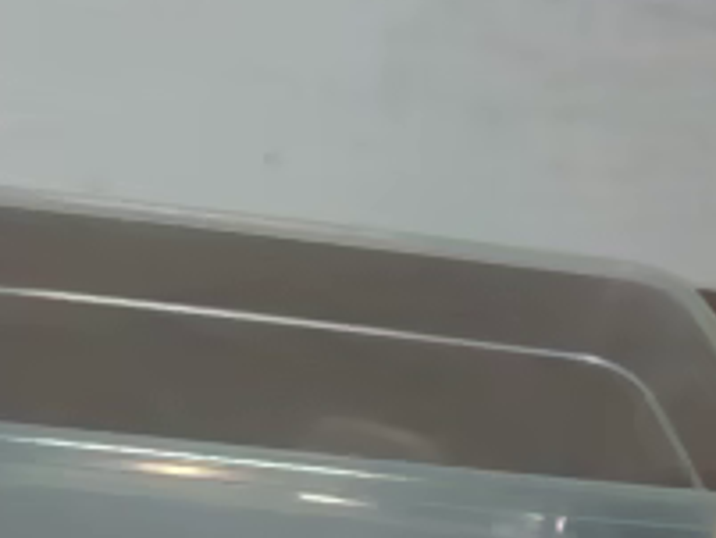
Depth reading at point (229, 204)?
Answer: 60.8 cm
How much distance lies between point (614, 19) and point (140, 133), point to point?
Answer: 23.6 cm
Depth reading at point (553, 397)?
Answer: 38.4 cm
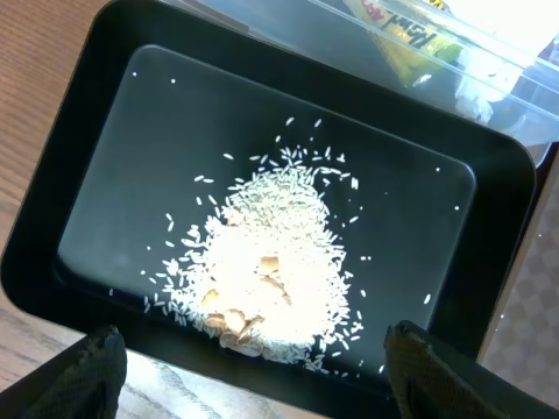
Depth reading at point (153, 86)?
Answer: 24.0 cm
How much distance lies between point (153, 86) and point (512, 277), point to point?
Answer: 27.3 cm
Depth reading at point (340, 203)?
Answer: 25.4 cm
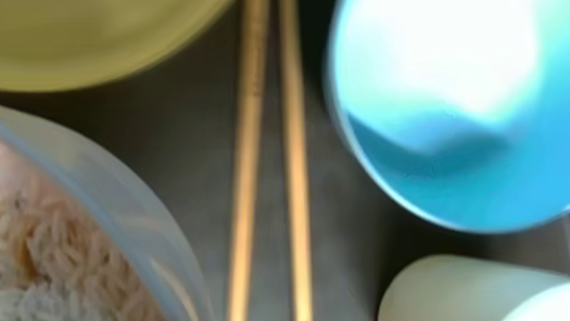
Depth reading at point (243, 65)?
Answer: 21.8 cm
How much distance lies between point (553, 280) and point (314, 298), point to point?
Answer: 9.6 cm
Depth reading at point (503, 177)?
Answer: 21.5 cm
